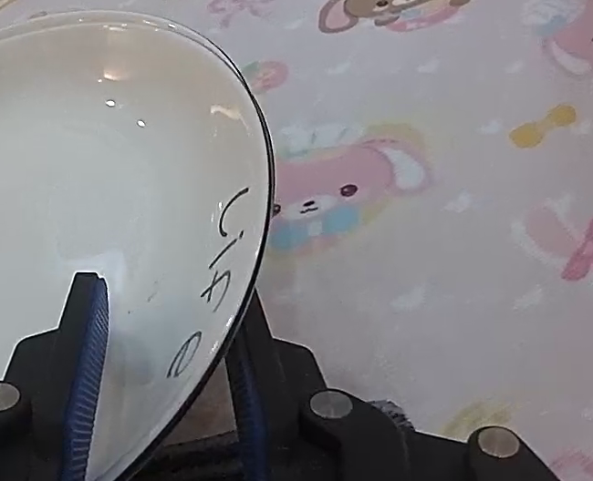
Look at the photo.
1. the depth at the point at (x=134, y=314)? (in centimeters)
Around 13.9 cm.
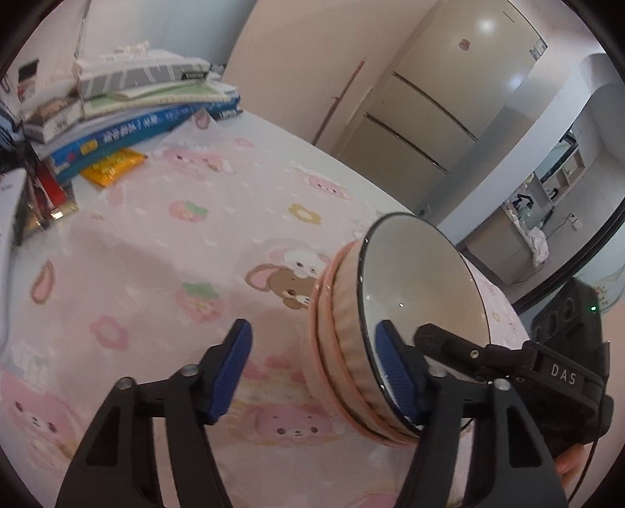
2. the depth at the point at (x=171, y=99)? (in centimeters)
Around 18.4 cm.
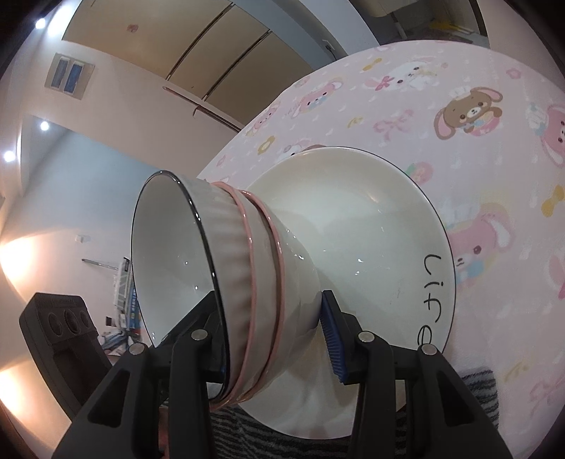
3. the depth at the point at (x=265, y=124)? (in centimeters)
Around 32.5 cm.
